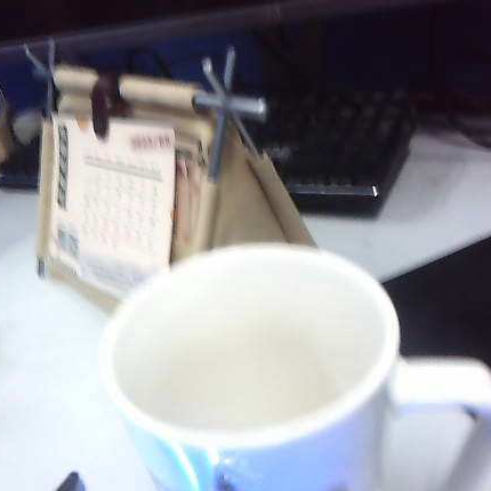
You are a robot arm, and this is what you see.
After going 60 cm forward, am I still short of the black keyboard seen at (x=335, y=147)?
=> no
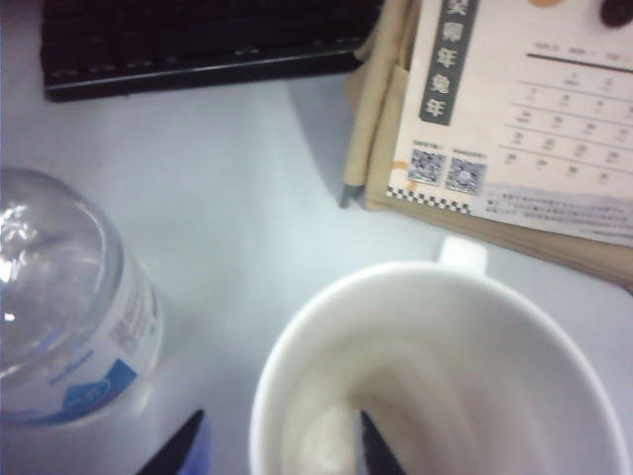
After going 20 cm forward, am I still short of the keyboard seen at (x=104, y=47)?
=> yes
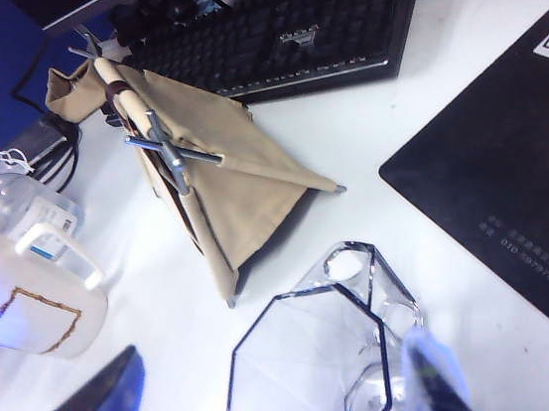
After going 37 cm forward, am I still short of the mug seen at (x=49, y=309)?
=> no
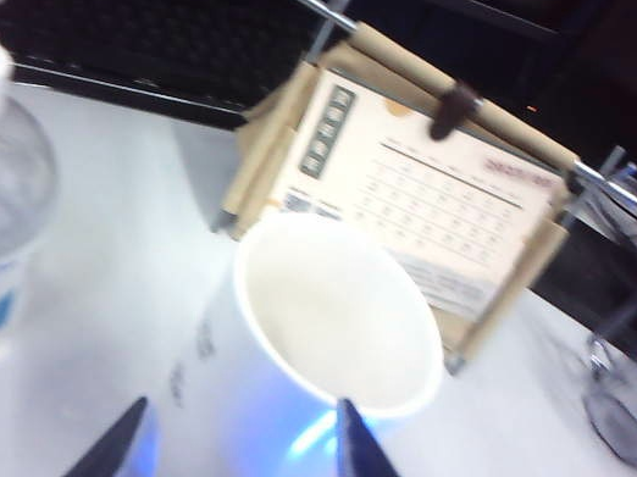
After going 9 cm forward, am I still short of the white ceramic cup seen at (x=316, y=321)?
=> yes
